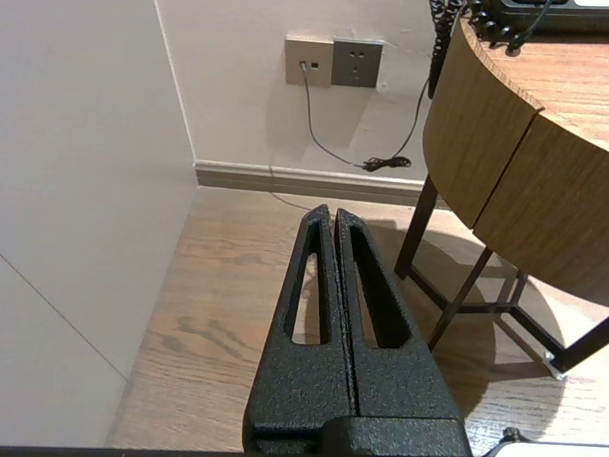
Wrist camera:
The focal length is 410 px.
> Could you estimate how far the surface at (601, 212) is from the camera? Tell me briefly.
Looks like 328 millimetres.
> What's the range from the camera to the surface at (608, 195)? Tell me briefly.
Roughly 316 millimetres.
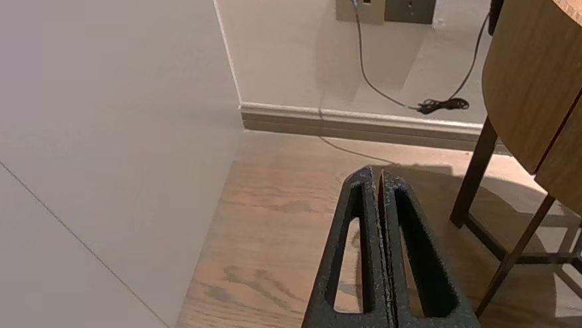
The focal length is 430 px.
> Could you estimate how far the surface at (280, 10) is from the camera? Tell me briefly.
Looks like 813 millimetres.
> What's the range from the camera to the surface at (266, 2)? Tell me briefly.
Roughly 809 millimetres.
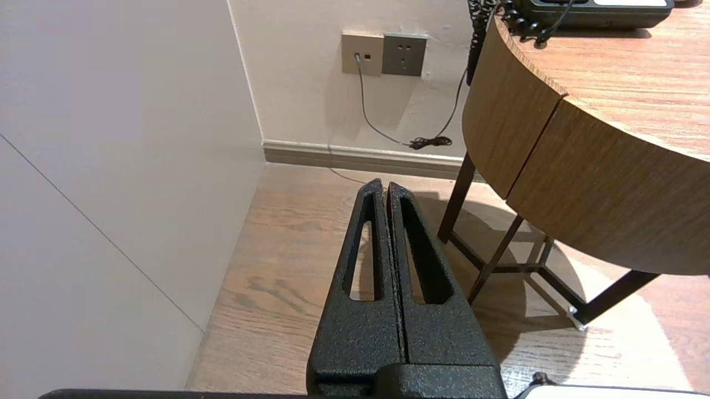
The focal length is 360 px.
> Could you estimate how far the surface at (666, 159) is from the camera? Tell me briefly.
Looks like 289 millimetres.
> What's the range from the camera to the surface at (335, 180)? Tell me briefly.
Roughly 1003 millimetres.
